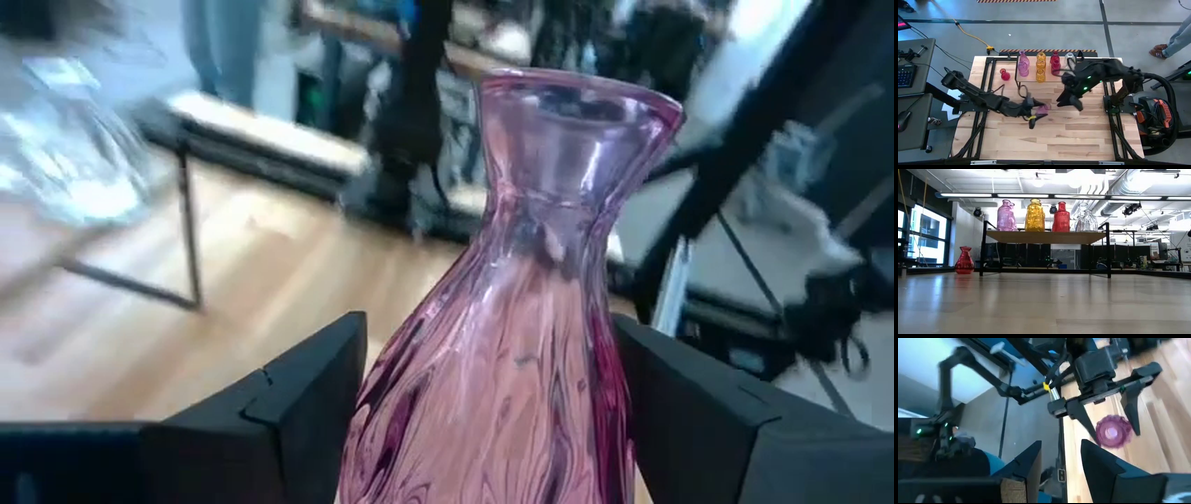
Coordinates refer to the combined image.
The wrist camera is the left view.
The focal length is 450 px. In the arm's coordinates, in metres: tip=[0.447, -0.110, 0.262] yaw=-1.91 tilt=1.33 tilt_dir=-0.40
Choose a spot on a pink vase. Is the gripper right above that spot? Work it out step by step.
Pink vase: pixel (517, 323)
Where the gripper would land: (491, 334)
Offset right in the image ≈ -0.001 m
Offset up in the image ≈ -0.014 m, after correcting for the viewing angle (in raw pixels, the point is above the landing spot)
Image right, in the arm's axes = (cos(yaw), sin(yaw)) = (cos(-1.91), sin(-1.91)) = (-0.333, -0.943)
Image up, in the arm's axes = (-sin(yaw), cos(yaw)) = (0.943, -0.333)
Move = offset right × image right + offset up × image up = -0.001 × (-0.333, -0.943) + (-0.014) × (0.943, -0.333) = (-0.013, 0.006) m
Target = tip + move = (0.447, -0.110) + (-0.013, 0.006) = (0.434, -0.104) m
Distance to move = √((-0.013)² + 0.006²) = 0.014 m
Lined up (within 0.02 m)? 0.014 < 0.02, so yes
